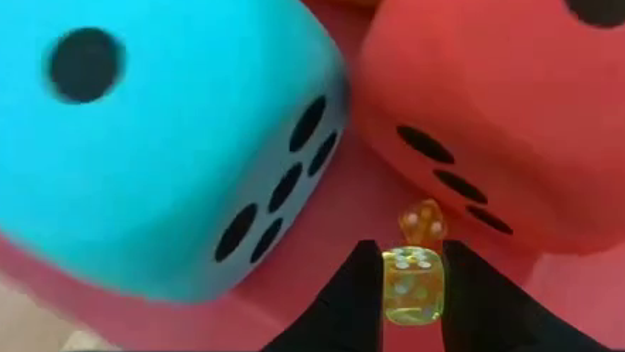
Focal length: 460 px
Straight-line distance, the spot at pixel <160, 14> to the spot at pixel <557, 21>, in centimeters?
Straight line: 8.2 centimeters.
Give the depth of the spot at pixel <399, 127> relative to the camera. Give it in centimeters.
Roughly 11.6 centimeters from the viewpoint.
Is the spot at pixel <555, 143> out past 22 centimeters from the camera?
nope
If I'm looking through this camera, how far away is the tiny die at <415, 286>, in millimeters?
I'd estimate 94 millimeters.
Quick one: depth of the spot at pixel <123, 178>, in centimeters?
Roughly 9.3 centimeters.
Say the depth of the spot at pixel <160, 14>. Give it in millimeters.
Its depth is about 98 millimeters.
